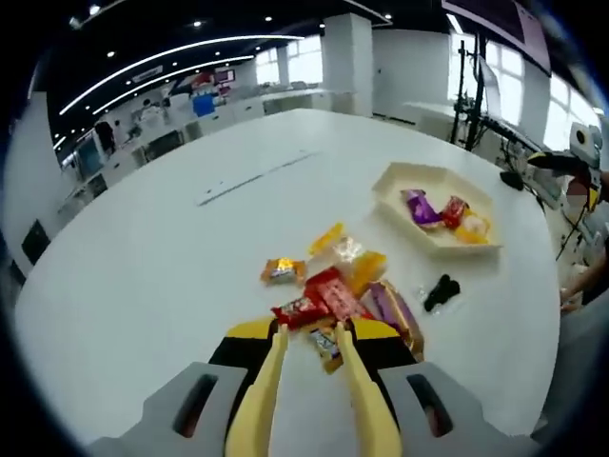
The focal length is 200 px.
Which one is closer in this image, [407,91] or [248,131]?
[248,131]

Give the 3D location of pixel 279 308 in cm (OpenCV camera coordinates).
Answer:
(-2.6, 6.4, 15.7)

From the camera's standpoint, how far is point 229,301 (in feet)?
0.578

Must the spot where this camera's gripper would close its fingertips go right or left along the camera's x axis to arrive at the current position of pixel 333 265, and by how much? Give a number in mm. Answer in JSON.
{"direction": "right", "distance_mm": 23}

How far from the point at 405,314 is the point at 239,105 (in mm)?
2399

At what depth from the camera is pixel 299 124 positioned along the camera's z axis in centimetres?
67.3

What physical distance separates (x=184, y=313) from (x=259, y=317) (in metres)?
0.084

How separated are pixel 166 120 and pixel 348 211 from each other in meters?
2.311

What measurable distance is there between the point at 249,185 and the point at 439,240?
31.0 centimetres

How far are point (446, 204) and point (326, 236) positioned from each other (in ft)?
0.696

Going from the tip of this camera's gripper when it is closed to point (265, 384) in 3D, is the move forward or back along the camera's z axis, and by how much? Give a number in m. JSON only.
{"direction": "back", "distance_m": 0.070}

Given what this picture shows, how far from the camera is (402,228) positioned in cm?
22.3

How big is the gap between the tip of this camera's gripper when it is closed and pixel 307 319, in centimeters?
3.1

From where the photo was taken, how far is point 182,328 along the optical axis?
5.90 inches

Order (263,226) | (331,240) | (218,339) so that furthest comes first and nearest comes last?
1. (263,226)
2. (331,240)
3. (218,339)

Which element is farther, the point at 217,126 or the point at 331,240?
the point at 217,126

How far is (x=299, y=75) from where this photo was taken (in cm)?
413.4

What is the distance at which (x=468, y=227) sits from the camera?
0.668 ft

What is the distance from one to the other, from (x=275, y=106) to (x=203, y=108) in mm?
1580

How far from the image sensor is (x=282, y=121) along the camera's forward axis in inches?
29.30

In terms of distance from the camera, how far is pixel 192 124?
5.786 feet

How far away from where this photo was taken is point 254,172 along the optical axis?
1.231 ft

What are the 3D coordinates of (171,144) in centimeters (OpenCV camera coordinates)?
(-206.2, -129.6, 223.9)

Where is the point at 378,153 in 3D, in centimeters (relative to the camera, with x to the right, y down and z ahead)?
(15.5, -18.1, 42.4)

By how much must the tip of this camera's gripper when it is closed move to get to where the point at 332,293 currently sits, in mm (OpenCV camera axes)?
(20, 2, 40)

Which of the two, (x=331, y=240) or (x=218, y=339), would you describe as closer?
(x=218, y=339)

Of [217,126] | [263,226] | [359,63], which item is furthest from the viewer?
[359,63]
